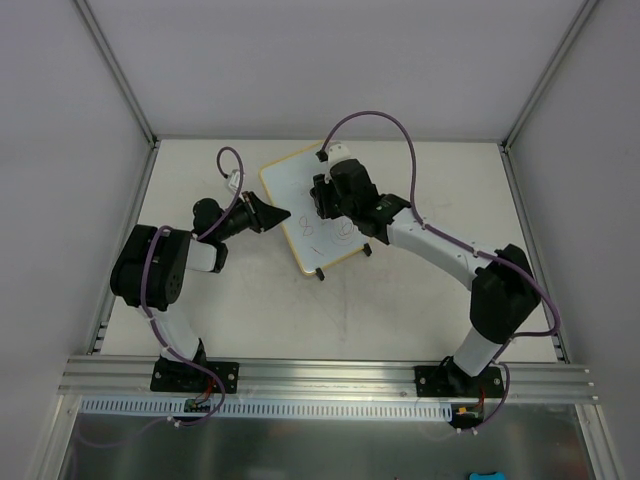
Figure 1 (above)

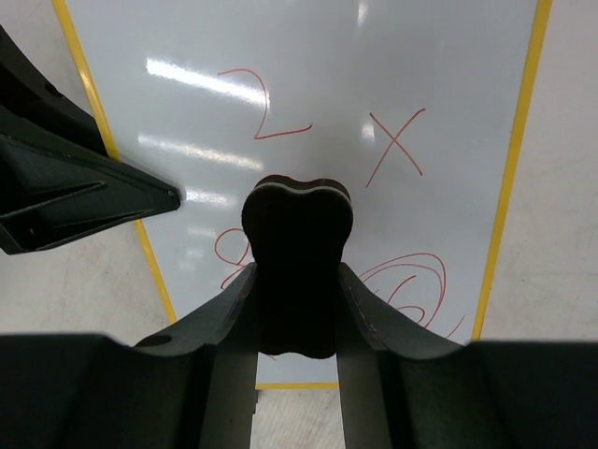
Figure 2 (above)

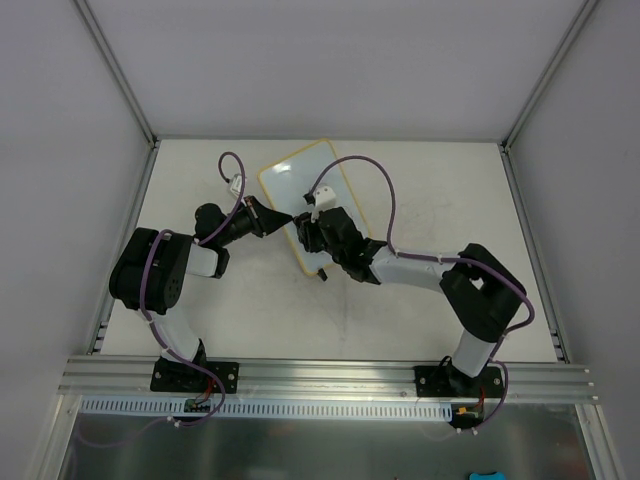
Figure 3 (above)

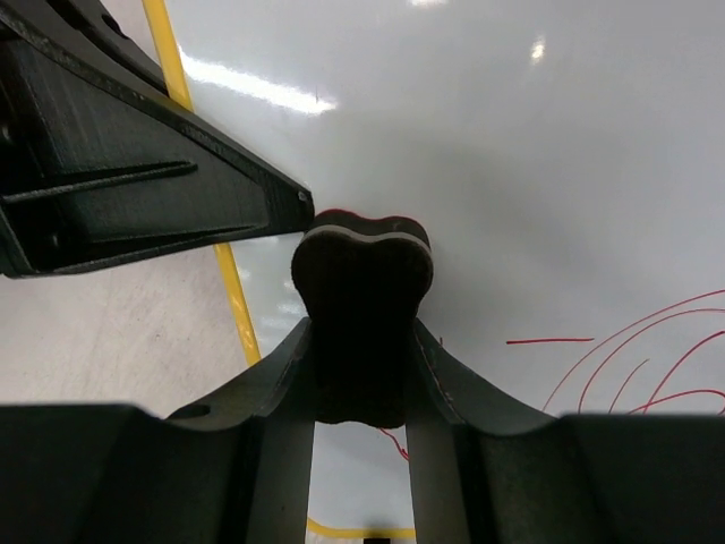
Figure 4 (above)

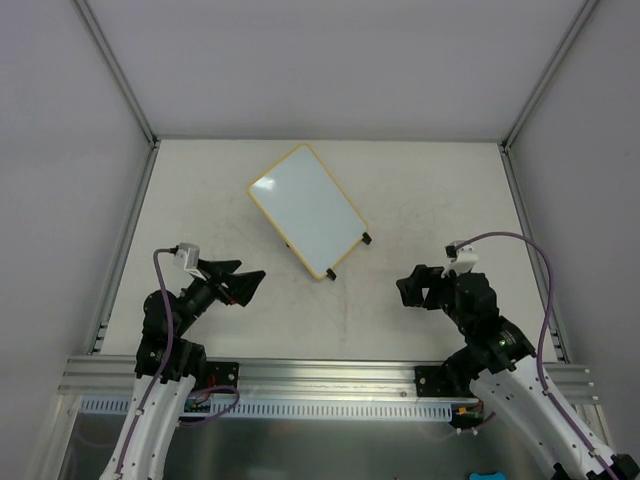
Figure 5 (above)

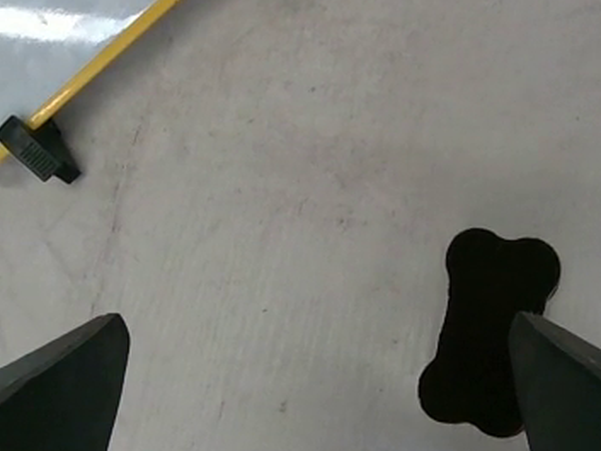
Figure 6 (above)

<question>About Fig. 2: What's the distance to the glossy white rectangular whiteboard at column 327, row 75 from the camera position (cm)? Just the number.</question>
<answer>17.9</answer>
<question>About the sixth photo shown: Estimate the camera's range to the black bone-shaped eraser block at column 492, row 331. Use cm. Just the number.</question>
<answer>24.1</answer>
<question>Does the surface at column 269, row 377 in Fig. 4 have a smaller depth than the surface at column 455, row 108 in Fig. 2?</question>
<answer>yes</answer>
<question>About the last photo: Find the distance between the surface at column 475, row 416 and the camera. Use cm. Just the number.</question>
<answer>23.7</answer>
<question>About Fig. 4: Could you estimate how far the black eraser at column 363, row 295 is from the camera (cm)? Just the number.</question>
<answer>13.7</answer>
